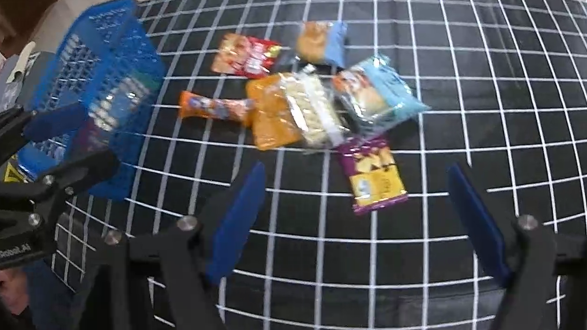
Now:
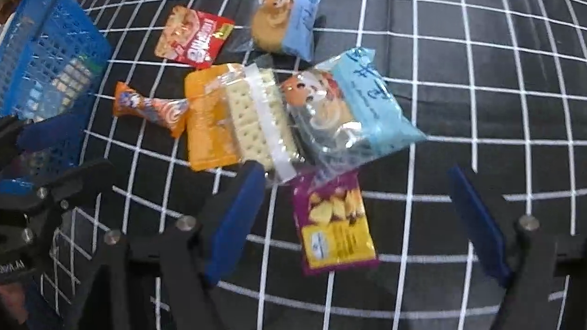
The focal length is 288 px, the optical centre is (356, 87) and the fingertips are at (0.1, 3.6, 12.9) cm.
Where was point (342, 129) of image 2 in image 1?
[374, 105]
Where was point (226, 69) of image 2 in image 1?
[279, 77]
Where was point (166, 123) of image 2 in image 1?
[237, 116]
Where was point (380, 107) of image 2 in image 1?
[397, 89]
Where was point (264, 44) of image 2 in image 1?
[309, 57]
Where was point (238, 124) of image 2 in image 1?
[297, 112]
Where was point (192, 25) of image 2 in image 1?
[243, 48]
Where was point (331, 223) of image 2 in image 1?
[371, 172]
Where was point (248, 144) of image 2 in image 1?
[307, 124]
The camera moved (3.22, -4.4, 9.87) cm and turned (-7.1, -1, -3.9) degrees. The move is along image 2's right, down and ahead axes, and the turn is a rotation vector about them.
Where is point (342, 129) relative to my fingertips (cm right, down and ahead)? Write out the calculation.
In image 1: (374, 105)
Lens distortion: small
Corrected for the turn = (374, 105) rotated by (7.1, 1, 3.9) degrees = (379, 71)
Shift in y = 71 - 129 = -58 px
Pixels from centre = 71 - 87 = -16 px
Depth = (focal length · move down - pixels from centre · move ahead) / shift = (288 · (-4.4) - (-16) · 9.87) / (-58) = (-1267.2 - (-157.92)) / (-58) = -1109.28 / (-58) = 19.1 cm
Right of the camera = (x - centre x) · depth / focal length = (342 - 356) · 19.1 / 288 = -0.9 cm
Down from the camera = (y - centre y) · depth / focal length = (129 - 87) · 19.1 / 288 = 2.8 cm
Offset = (right, down, depth) - fingertips = (-0.9, 2.8, 19.1) - (0.1, 3.6, 12.9) = (-1.0, -0.8, 6.2) cm
Would closing now pinch that exact spot? no
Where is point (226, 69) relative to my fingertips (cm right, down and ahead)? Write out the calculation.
In image 1: (279, 77)
Lens distortion: too large to triangulate
Depth ≈ 23.5 cm
Right of the camera ≈ -11.5 cm
Down from the camera ≈ -1.6 cm
Offset = (right, down, depth) - fingertips = (-11.5, -1.6, 23.5) - (0.1, 3.6, 12.9) = (-11.6, -5.2, 10.6) cm
Would closing now pinch that exact spot? no
